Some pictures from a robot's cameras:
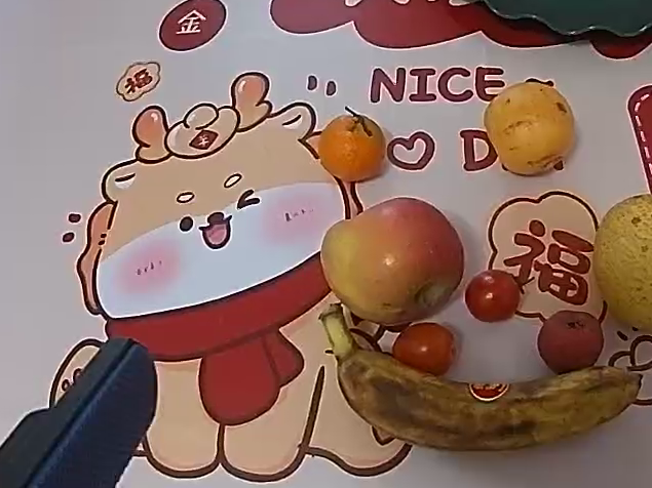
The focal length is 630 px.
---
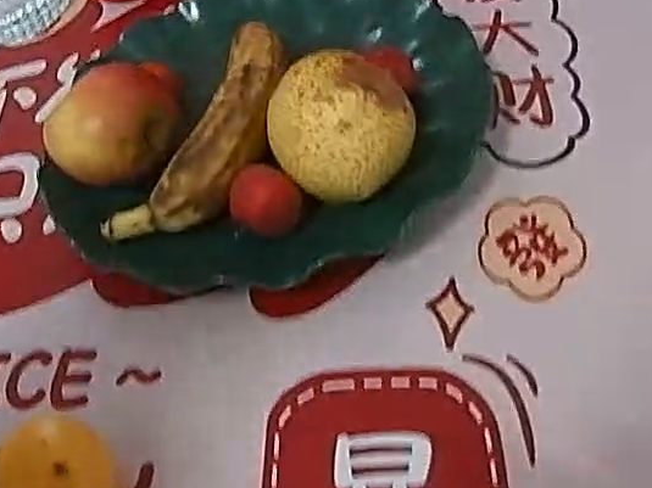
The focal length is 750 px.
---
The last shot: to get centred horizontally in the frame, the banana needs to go right.
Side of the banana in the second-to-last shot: right.
